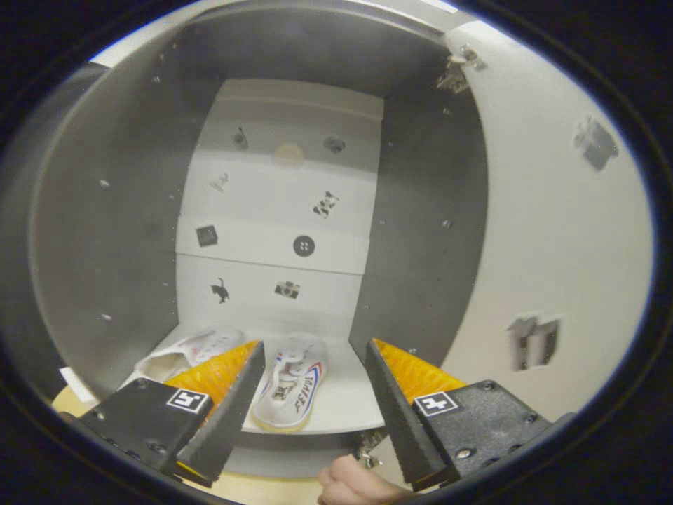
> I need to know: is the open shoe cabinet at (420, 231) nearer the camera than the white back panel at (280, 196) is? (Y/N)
Y
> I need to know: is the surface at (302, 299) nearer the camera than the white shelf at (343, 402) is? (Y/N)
N
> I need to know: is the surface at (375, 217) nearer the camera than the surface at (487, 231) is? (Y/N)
N
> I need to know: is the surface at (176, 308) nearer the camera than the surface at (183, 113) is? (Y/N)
N
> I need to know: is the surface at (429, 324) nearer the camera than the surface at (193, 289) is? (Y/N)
Y
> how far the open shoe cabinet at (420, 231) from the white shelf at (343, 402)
10.1 inches
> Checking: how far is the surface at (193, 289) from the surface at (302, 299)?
7.9 inches
